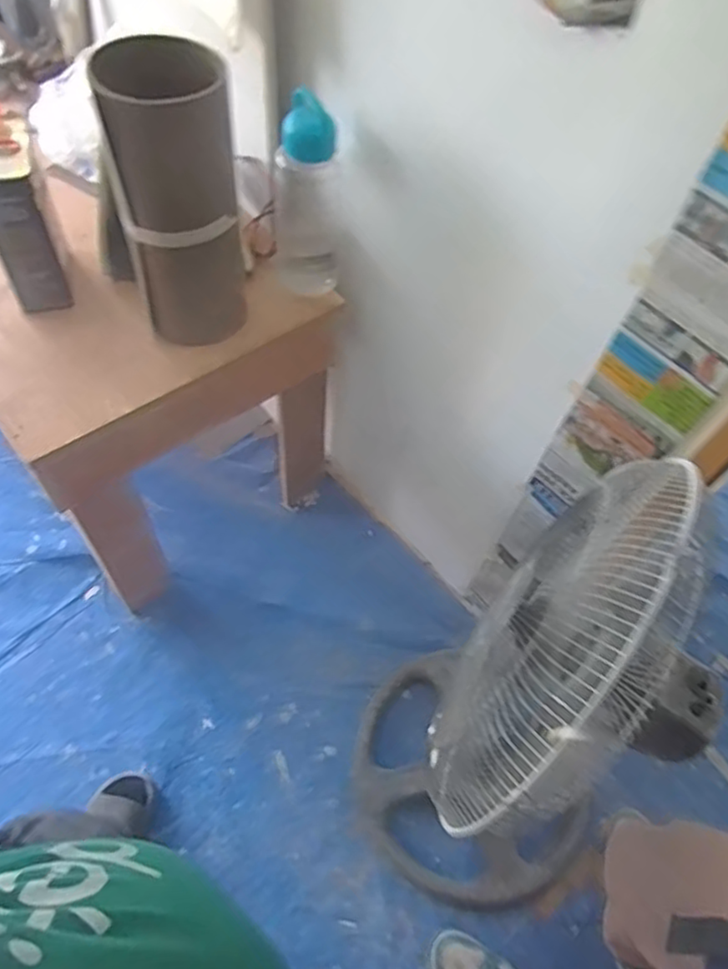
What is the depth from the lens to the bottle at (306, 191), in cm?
111.6
